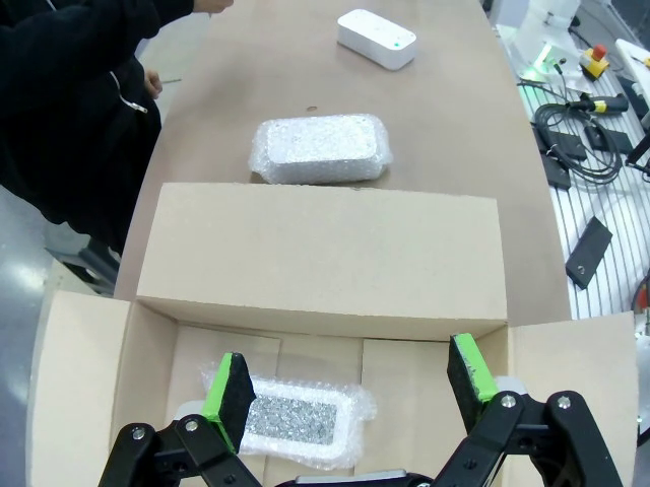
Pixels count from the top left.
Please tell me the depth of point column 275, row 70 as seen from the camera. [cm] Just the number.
56.6
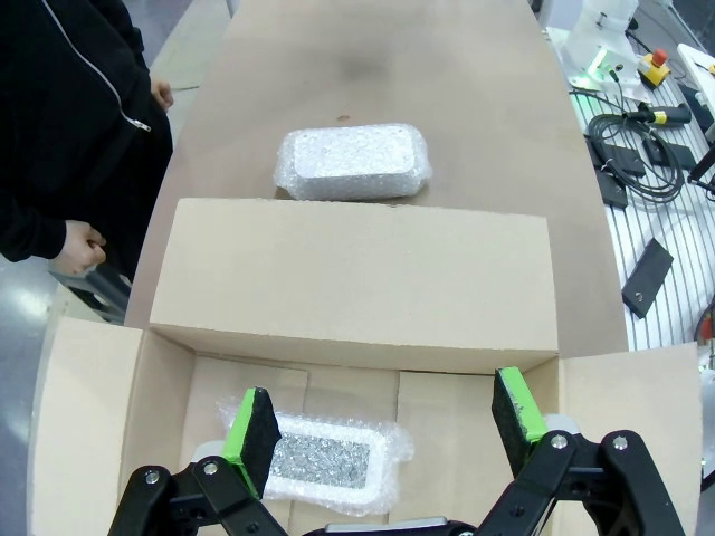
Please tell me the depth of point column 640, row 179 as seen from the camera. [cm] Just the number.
65.3
